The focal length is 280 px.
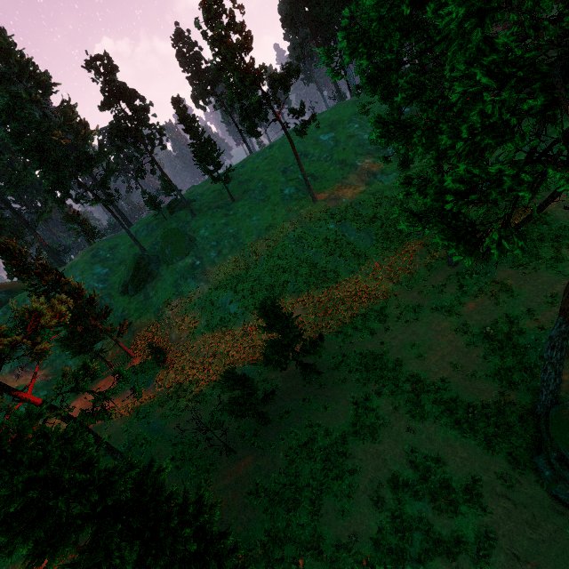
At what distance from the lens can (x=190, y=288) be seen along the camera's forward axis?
37.7m

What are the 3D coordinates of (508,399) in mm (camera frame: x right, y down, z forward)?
(13365, 6854, 16938)

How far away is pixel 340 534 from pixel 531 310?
1884cm

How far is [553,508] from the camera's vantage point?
509 inches

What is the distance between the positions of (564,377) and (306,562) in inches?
701

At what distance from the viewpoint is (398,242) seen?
99.1 ft

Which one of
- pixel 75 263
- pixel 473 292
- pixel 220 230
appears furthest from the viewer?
pixel 75 263

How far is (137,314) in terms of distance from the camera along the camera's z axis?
38719mm

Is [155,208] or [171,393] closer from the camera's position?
[171,393]

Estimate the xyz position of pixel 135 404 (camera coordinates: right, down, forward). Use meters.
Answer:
(-14.84, 11.91, 28.34)

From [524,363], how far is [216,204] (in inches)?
1792

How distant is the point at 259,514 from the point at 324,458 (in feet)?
16.5

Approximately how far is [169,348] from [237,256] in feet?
48.5

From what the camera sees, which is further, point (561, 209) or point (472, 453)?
point (561, 209)

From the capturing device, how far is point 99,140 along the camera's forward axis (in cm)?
5503

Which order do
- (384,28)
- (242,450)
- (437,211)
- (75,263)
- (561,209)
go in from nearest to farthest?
(384,28) < (437,211) < (242,450) < (561,209) < (75,263)

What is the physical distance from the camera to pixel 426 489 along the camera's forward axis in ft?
50.3

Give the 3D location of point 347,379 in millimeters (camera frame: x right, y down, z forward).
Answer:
(4991, 7540, 22656)

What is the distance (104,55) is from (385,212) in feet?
144

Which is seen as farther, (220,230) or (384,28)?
(220,230)

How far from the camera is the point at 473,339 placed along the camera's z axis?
20328mm

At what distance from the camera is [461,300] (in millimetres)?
22844

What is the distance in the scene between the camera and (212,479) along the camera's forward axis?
19.7m
